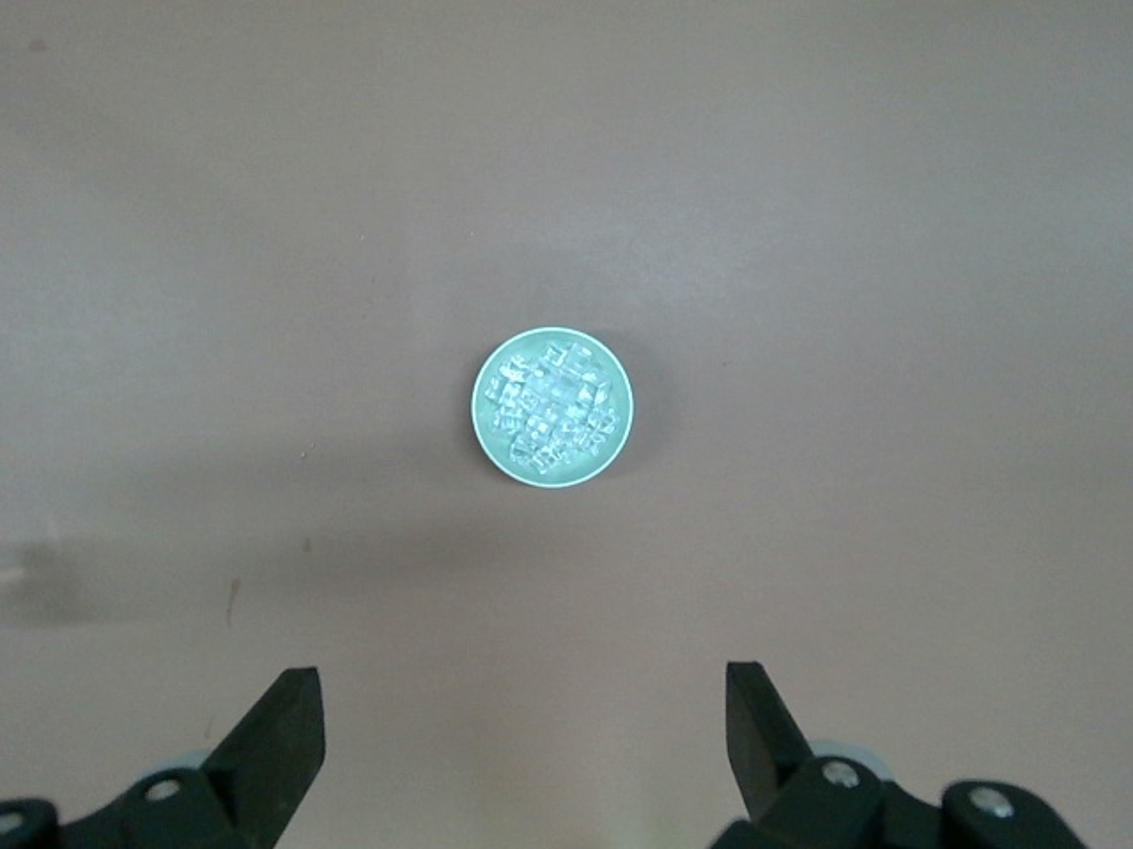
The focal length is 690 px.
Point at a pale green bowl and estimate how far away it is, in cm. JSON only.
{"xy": [482, 407], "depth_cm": 58.6}
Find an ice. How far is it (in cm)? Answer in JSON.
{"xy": [553, 404], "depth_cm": 59.6}
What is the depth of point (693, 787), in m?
0.68
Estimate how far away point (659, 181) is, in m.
0.60
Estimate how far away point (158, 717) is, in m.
0.65
